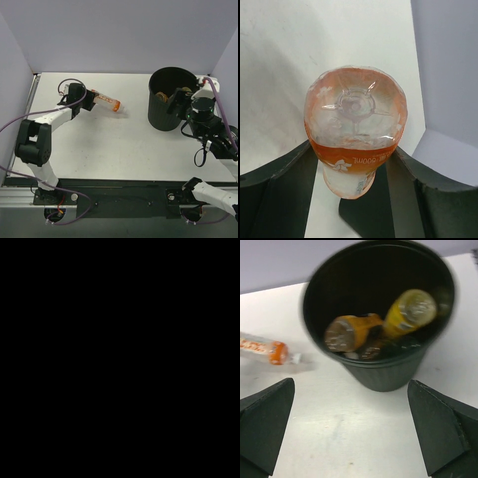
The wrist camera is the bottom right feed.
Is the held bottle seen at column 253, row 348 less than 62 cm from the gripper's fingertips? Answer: Yes
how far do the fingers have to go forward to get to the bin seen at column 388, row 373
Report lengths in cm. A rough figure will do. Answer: 10 cm in the pointing direction.
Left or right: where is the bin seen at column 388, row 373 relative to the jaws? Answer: Easy: right.
